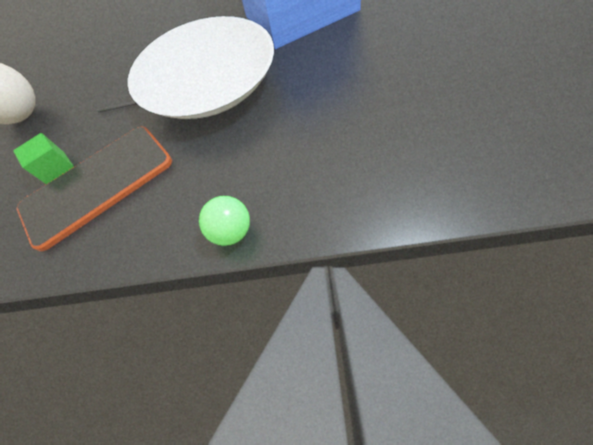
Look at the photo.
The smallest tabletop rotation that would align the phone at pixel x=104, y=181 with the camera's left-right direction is 40°.
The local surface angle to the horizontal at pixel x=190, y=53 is 36°.
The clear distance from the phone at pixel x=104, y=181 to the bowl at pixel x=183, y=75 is 2.3 cm.
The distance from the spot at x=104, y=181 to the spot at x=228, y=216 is 16.0 cm.
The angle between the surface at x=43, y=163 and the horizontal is 90°.
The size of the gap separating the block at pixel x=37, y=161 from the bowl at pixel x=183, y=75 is 9.2 cm.
